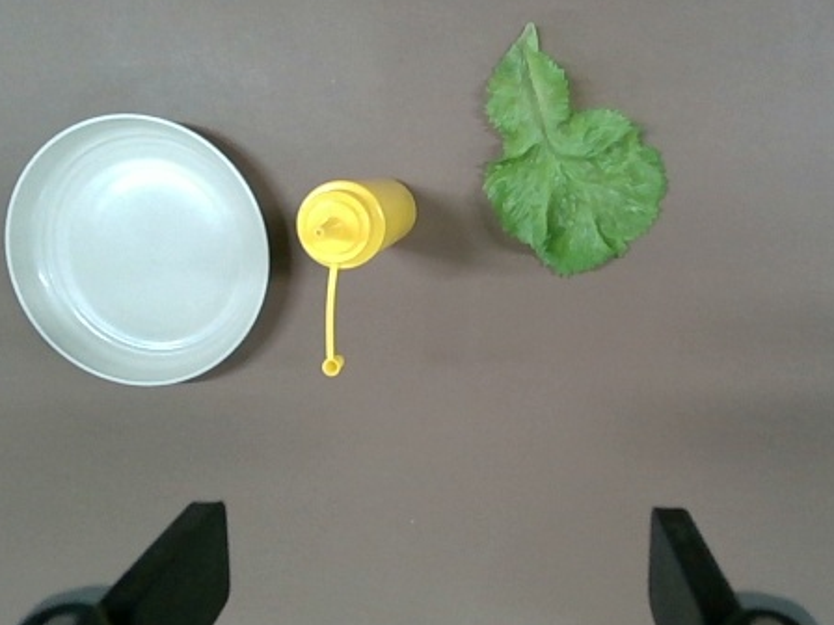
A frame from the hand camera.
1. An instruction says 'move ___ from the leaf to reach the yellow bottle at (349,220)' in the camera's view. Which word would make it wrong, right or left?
right
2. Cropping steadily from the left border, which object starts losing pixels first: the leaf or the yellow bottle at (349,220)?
the yellow bottle
